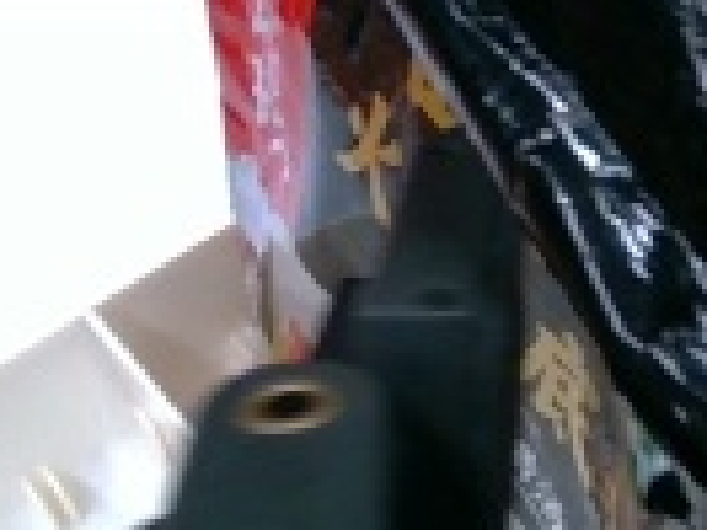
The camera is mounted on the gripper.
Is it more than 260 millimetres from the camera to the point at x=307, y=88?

No

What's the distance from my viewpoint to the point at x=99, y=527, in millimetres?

It's roughly 269 millimetres from the lens.

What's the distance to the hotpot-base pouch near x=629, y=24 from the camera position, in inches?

The hotpot-base pouch near x=629, y=24 sits about 2.6 inches away.

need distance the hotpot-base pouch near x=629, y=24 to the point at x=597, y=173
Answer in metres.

~0.009 metres

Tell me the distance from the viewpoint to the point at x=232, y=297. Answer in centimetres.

Maybe 25.8 centimetres.

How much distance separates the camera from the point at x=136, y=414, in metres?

0.260 metres.

